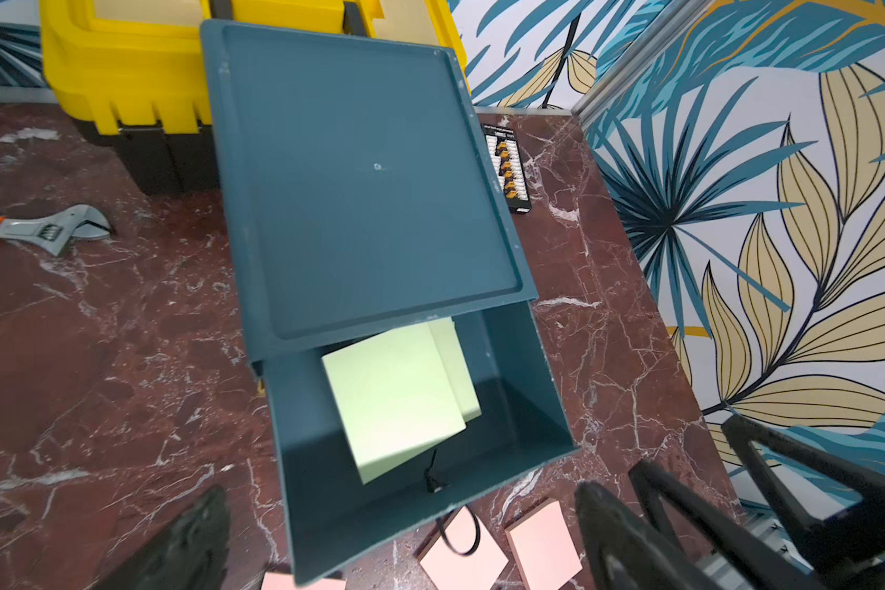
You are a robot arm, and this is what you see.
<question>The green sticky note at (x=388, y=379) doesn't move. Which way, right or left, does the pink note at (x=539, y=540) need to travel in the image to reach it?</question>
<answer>left</answer>
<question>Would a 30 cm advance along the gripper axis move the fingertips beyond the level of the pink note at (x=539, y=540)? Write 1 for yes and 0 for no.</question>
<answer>1</answer>
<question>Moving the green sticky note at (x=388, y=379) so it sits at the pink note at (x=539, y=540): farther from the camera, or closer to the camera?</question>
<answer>farther</answer>
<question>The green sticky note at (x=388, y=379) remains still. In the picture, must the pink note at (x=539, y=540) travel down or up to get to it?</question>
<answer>up</answer>
